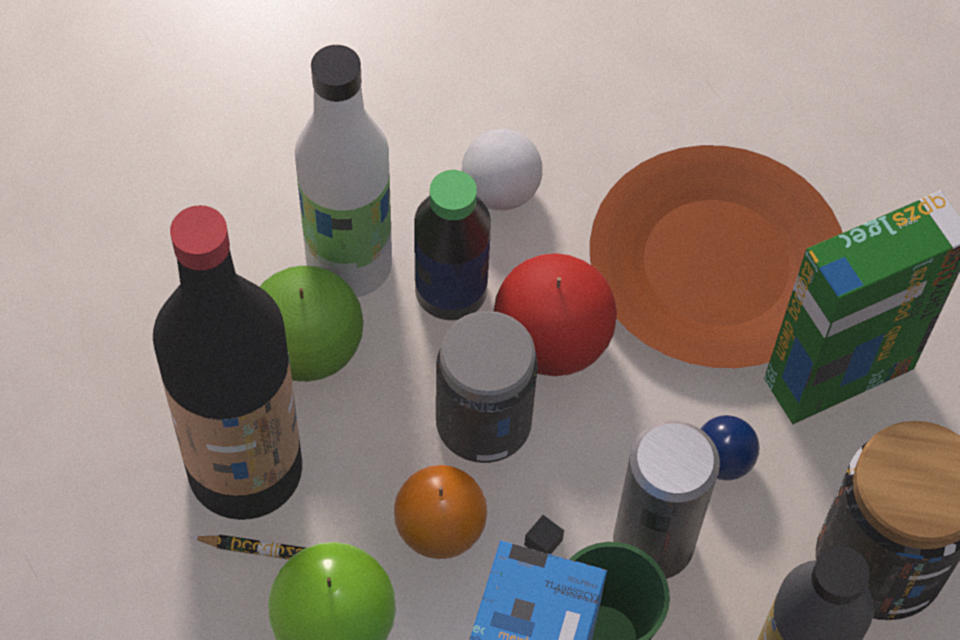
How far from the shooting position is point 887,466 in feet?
3.862

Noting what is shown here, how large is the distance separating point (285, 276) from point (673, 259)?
276 mm

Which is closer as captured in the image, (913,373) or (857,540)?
(857,540)

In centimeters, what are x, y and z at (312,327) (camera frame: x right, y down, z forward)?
(-10.8, 0.5, 128.5)

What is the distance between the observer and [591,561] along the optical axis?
121.4 centimetres

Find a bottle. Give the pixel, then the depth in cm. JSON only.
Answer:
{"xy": [451, 247], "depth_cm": 128.5}

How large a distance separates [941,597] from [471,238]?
380 millimetres

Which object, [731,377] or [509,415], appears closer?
[509,415]

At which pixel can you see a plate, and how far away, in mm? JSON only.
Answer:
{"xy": [707, 251], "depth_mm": 1393}

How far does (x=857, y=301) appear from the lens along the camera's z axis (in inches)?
47.20

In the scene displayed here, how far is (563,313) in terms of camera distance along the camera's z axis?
4.224 ft

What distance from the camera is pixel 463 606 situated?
126.7 cm

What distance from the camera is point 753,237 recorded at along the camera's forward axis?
4.590 feet

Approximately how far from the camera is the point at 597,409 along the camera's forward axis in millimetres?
1336

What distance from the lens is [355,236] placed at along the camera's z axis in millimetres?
1302

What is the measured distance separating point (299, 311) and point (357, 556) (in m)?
0.172

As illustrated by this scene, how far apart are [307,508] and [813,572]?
0.354 meters

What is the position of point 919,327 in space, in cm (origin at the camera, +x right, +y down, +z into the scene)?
(28.5, 0.5, 129.0)

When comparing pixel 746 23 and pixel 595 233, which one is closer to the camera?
pixel 595 233
